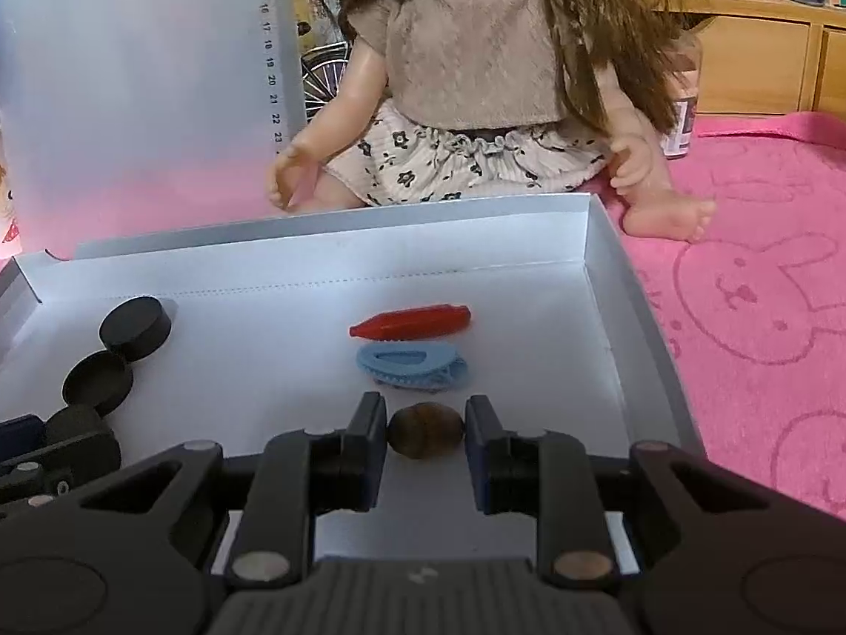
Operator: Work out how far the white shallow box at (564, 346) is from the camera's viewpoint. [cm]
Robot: Maybe 19 cm.
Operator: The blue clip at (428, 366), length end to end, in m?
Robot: I'd say 0.04 m.
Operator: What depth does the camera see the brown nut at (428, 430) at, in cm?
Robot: Approximately 15 cm.
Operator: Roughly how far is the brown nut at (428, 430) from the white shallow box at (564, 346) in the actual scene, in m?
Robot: It comes to 0.07 m.
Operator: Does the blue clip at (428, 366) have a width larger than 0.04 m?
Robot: No
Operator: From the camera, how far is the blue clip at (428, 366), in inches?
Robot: The camera is 7 in from the blue clip at (428, 366).
